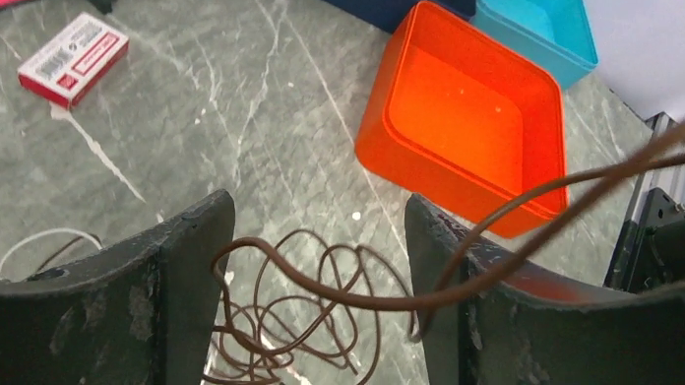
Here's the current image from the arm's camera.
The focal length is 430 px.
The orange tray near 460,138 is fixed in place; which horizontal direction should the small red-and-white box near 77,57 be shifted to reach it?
right
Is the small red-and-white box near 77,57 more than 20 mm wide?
yes
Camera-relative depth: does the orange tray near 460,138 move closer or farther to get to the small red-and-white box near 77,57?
closer
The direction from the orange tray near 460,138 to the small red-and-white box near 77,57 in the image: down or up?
up
